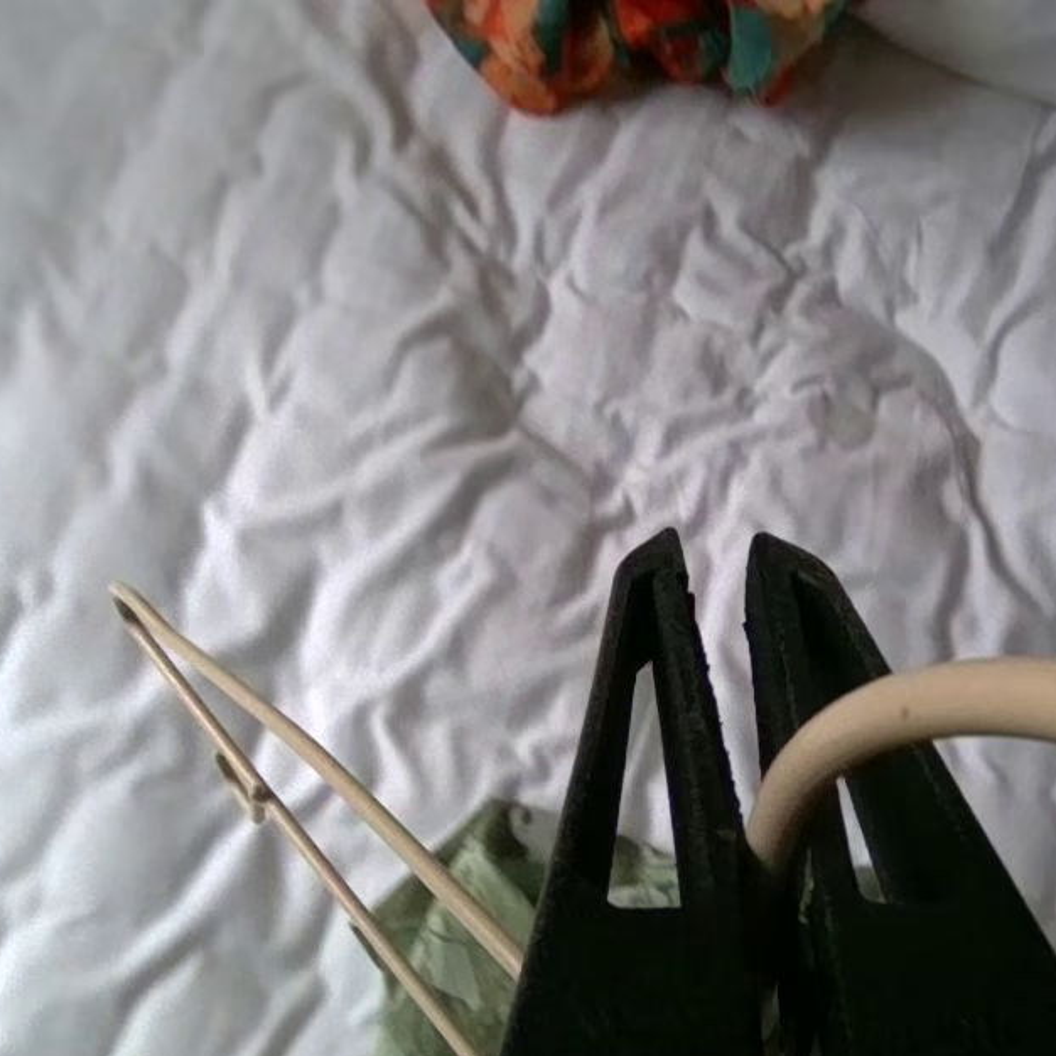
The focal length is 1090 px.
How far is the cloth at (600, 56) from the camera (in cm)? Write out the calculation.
Actual span ≈ 20.0 cm
Edge pixels: (464, 56), (805, 56)
Apparent span = 805 − 464 = 341 px
Depth = focal length × actual span / apparent span = 1090 × 20.0 / 341 = 63.9 cm
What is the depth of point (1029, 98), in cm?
66.4
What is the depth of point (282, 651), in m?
0.514
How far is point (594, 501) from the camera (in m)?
0.553
